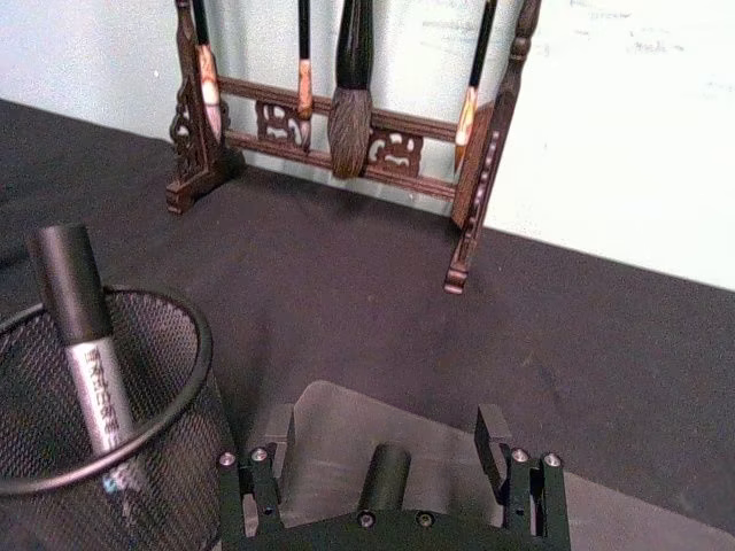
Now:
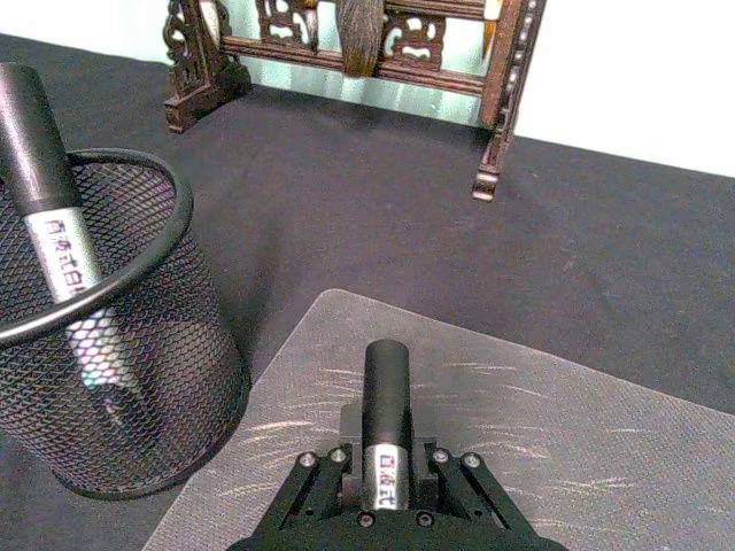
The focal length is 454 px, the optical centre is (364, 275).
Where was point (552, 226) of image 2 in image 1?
[514, 321]
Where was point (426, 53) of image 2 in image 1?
[406, 161]
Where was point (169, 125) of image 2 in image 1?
[168, 207]
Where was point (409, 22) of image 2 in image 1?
[391, 136]
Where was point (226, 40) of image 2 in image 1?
[226, 135]
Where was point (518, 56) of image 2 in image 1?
[484, 176]
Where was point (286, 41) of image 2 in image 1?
[281, 141]
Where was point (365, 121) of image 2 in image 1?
[349, 208]
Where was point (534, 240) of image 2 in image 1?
[497, 334]
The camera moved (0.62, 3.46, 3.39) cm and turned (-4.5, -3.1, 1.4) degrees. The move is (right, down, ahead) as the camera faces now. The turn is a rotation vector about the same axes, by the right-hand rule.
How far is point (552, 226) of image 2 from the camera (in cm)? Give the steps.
Match in image 1: (514, 321)
Lens distortion: small
Without the rotation = (514, 321) rotated by (4.5, 3.1, -1.4) degrees = (542, 282)
Parallax in y = 282 - 226 = 56 px
Pixels from centre = 282 - 275 = 7 px
Depth = (focal length × move down - pixels from centre × move ahead) / parallax = (454 × 3.46 - 7 × 3.39) / 56 = (1570.84 - 23.73) / 56 = 1547.11 / 56 = 27.6 cm
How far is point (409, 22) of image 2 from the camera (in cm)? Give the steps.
Match in image 1: (391, 136)
Lens distortion: small
Without the rotation = (391, 136) rotated by (4.5, 3.1, -1.4) degrees = (413, 94)
Parallax in y = 94 - 22 = 72 px
Pixels from centre = 94 - 275 = -181 px
Depth = (focal length × move down - pixels from centre × move ahead) / parallax = (454 × 3.46 - (-181) × 3.39) / 72 = (1570.84 - (-613.59)) / 72 = 2184.43 / 72 = 30.3 cm
